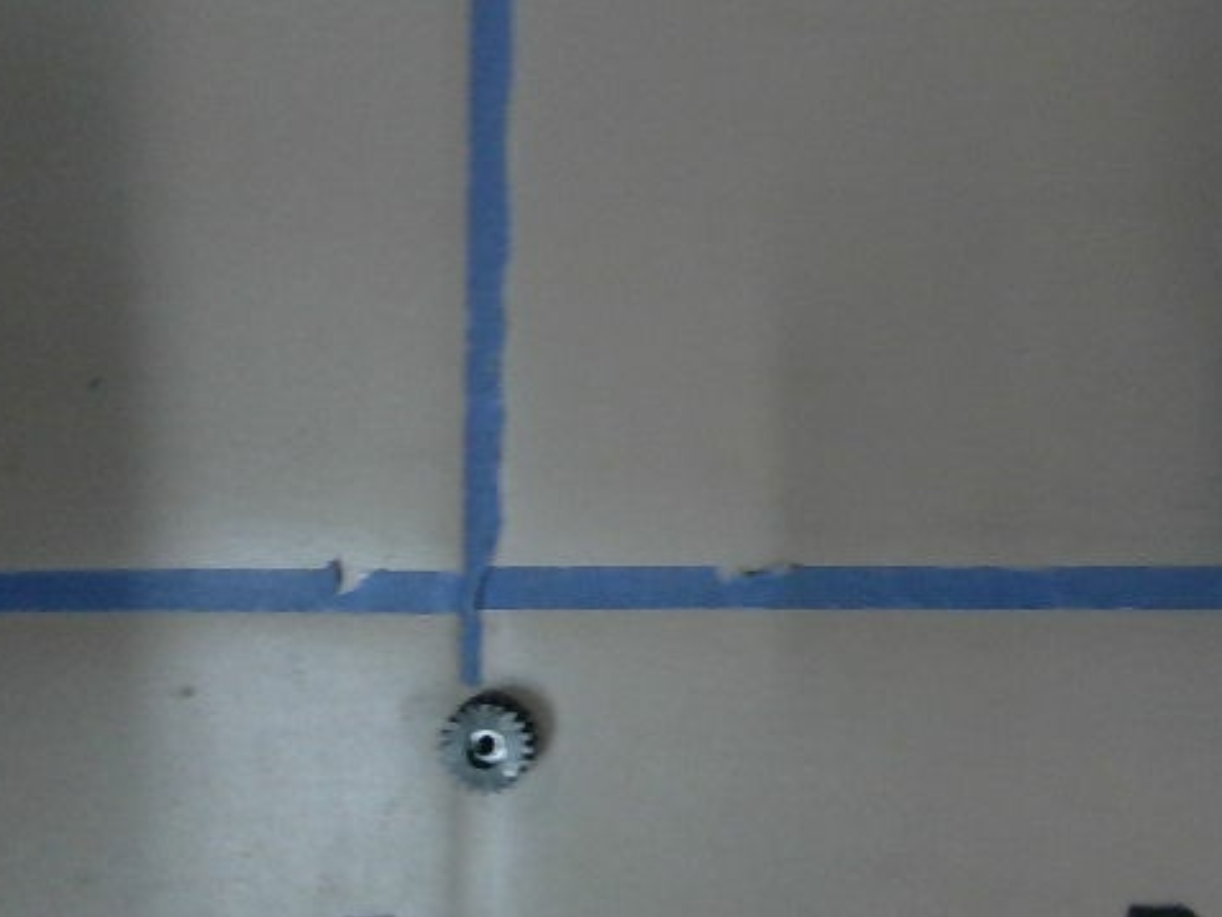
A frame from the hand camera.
Prompt: Quick check: width of the gear?
Response: 2.3 centimeters

Prompt: For this image, determine the depth of the gear.
Response: 27.8 centimeters

